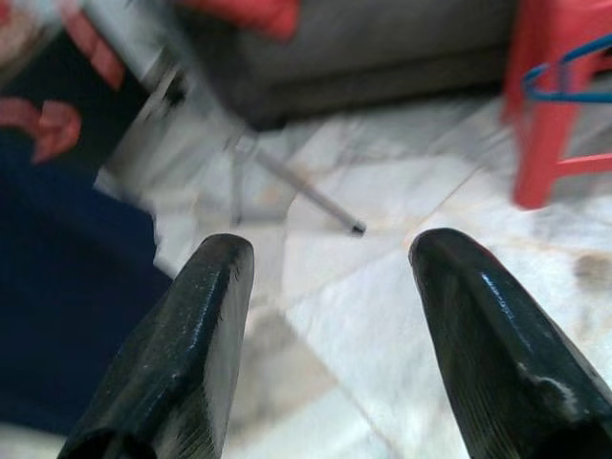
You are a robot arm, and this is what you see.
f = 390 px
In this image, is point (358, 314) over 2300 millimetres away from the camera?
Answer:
no
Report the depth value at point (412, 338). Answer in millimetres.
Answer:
about 855 millimetres
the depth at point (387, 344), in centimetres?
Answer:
about 86.4 centimetres
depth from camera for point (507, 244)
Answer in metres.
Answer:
about 0.905 metres
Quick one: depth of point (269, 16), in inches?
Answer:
about 37.2 inches
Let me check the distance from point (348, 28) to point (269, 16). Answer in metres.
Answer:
about 0.197 metres
